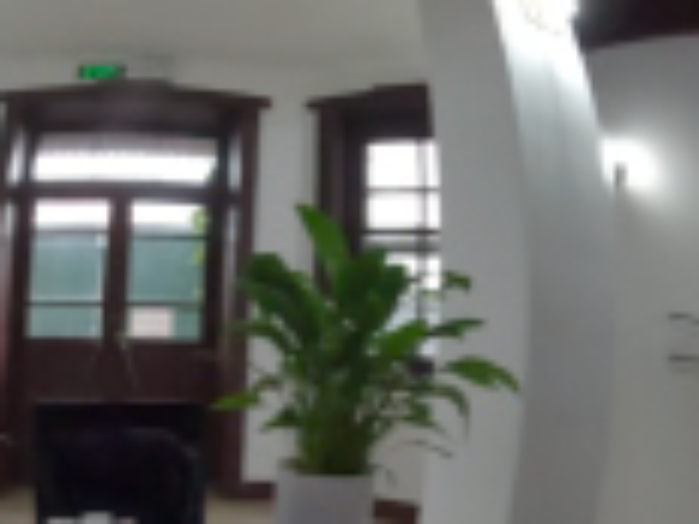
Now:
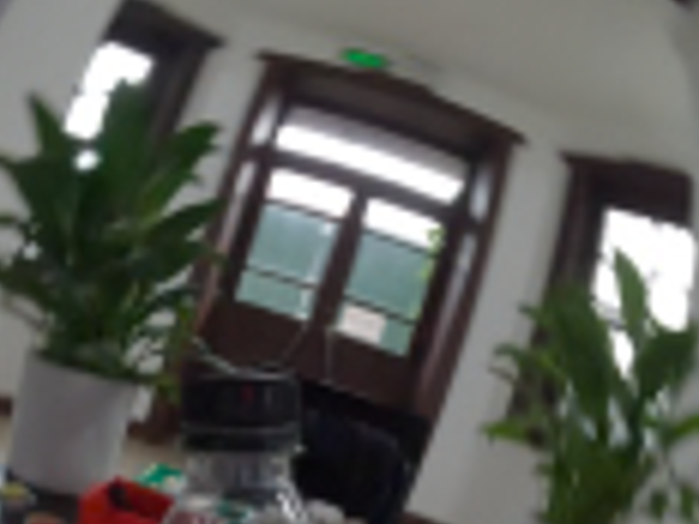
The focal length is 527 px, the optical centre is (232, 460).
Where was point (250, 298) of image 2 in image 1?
[41, 331]
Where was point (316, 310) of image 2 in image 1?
[105, 323]
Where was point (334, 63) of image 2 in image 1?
[72, 84]
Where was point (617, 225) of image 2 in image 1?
[378, 155]
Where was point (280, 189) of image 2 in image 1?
[44, 220]
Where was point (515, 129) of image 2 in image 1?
[257, 94]
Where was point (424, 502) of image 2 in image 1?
[259, 467]
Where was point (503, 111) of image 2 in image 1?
[242, 81]
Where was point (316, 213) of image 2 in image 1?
[82, 233]
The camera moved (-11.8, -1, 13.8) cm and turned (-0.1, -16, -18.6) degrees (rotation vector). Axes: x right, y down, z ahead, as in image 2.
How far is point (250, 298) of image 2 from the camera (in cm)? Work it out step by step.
Match in image 1: (41, 331)
Lens distortion: too large to triangulate
Depth by eye ≈ 354.7 cm
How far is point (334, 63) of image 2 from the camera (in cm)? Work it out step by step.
Match in image 1: (72, 84)
Lens distortion: too large to triangulate
Depth by eye ≈ 275.4 cm
